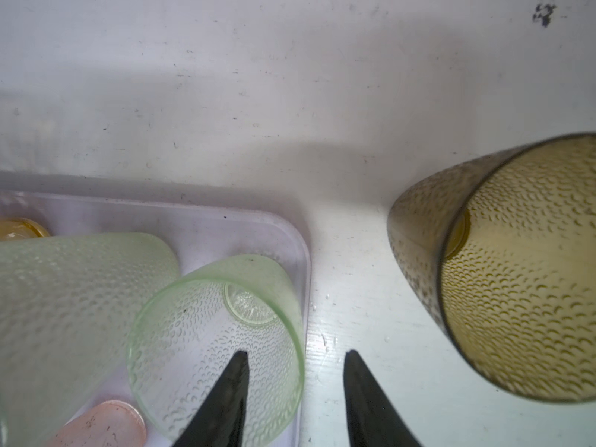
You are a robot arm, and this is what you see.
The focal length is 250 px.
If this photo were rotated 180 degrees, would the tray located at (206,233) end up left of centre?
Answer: No.
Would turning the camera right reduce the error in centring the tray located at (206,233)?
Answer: No.
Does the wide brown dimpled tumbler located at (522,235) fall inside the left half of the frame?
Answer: No.
